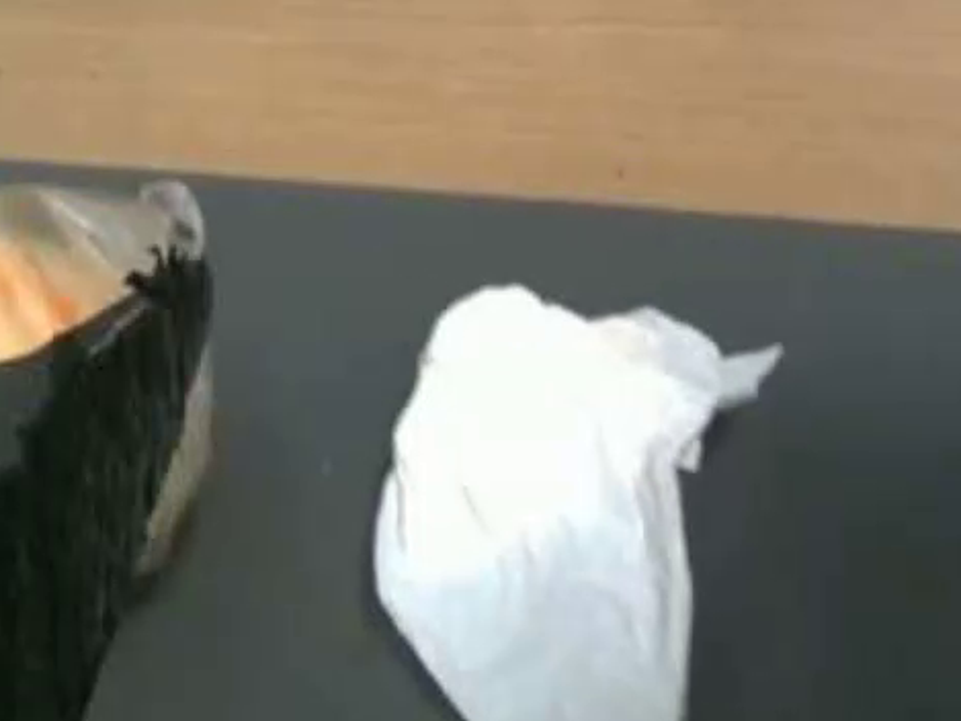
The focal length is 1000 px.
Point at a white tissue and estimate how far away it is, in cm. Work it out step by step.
Pixel: (527, 525)
Endpoints: (380, 512), (691, 595)
Size in the image = sqrt((691 - 380)**2 + (595 - 512)**2) = 322 px
True size ~ 7.1 cm
Depth = focal length * true size / size in the image = 1000 * 7.1 / 322 = 22.0 cm
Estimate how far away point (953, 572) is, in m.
0.232
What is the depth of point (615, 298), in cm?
29.6
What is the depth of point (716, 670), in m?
0.215
